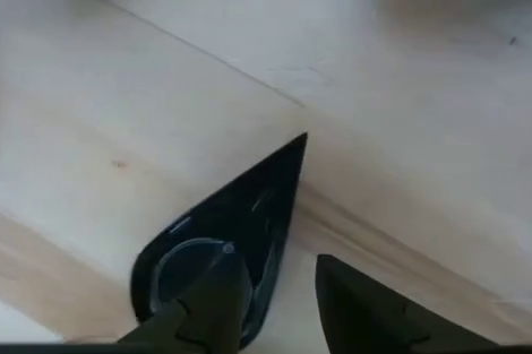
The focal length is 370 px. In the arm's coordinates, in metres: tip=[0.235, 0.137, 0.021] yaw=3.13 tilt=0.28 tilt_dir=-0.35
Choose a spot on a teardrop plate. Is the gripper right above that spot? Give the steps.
Teardrop plate: at (223, 242)
Where the gripper would land: (290, 244)
Error right in the picture ≈ -0.022 m
Error up in the picture ≈ 0.002 m
Picture right, in the arm's axes = (cos(yaw), sin(yaw)) = (cos(3.13), sin(3.13)) = (-1.000, 0.012)
Picture up, in the arm's axes = (-sin(yaw), cos(yaw)) = (-0.012, -1.000)
Move = error right × picture right + error up × picture up = -0.022 × (-1.000, 0.012) + 0.002 × (-0.012, -1.000) = (0.022, -0.002) m
Target = tip + move = (0.235, 0.137) + (0.022, -0.002) = (0.257, 0.135) m
Distance to move = √(0.022² + (-0.002)²) = 0.022 m
Lined up (within 0.02 m)? 0.022 ≥ 0.02, so no
